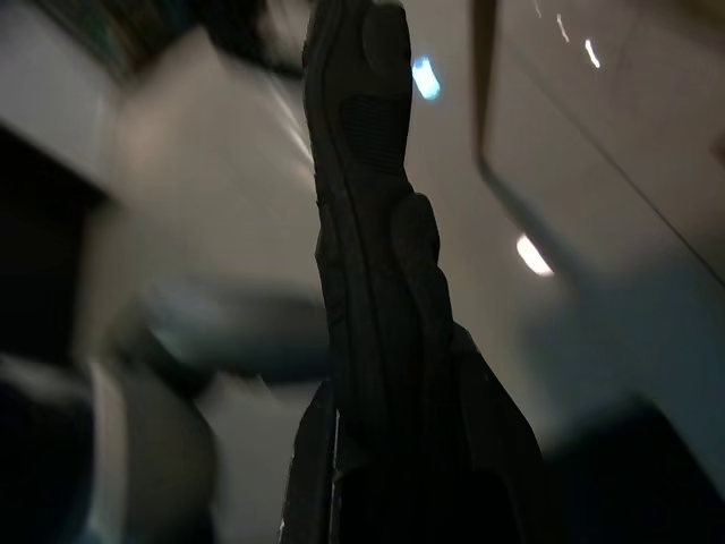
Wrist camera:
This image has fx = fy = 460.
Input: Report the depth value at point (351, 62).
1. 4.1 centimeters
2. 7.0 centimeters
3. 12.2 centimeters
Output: 3. 12.2 centimeters
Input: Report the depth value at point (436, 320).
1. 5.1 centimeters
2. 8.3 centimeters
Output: 2. 8.3 centimeters
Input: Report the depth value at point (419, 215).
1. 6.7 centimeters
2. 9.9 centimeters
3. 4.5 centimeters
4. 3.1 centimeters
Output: 2. 9.9 centimeters
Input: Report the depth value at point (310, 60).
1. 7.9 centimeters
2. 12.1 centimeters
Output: 2. 12.1 centimeters
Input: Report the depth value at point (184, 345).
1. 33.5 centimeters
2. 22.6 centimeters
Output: 1. 33.5 centimeters
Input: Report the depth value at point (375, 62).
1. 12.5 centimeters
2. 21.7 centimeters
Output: 1. 12.5 centimeters
